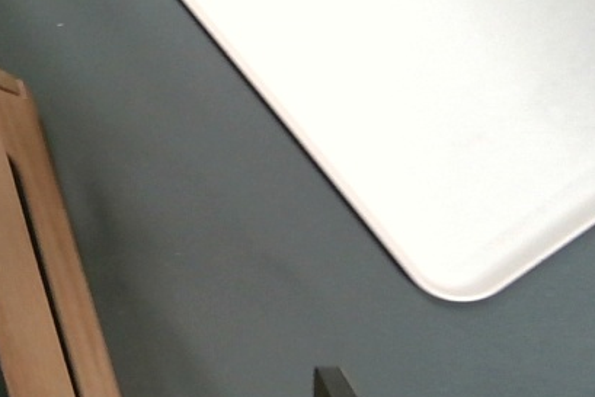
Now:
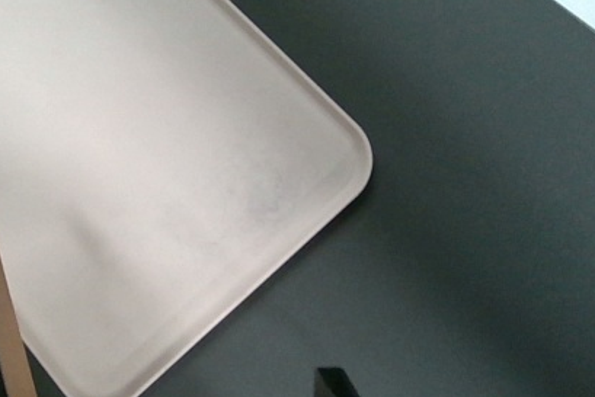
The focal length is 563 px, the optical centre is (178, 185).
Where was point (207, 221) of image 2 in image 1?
[587, 102]
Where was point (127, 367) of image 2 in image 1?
[480, 258]
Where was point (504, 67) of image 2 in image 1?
out of view
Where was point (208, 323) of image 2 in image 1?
[583, 216]
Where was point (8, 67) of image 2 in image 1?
out of view
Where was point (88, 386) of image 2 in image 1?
[432, 276]
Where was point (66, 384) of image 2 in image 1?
[407, 273]
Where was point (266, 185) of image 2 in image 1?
out of view
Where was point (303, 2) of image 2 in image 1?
out of view
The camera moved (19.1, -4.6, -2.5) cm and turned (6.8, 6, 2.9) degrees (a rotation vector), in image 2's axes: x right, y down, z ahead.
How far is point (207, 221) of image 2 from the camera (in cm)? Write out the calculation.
Match in image 1: (587, 102)
Lens distortion: too large to triangulate
Depth ≈ 39.3 cm
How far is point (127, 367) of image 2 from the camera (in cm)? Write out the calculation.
Match in image 1: (480, 258)
Lens distortion: small
With the camera's turn undone = (480, 258) rotated by (-6.8, -6, -2.9) degrees = (418, 308)
Disparity in x = 418 − 127 = 291 px
Pixels from centre = 418 − 178 = 240 px
Depth = (focal length × move right − pixels from centre × move ahead) ÷ disparity = (563 × 19.1 − 240 × (-2.5)) ÷ 291 = (10753.3 − (-600)) ÷ 291 = 11353.3 ÷ 291 = 39.0 cm
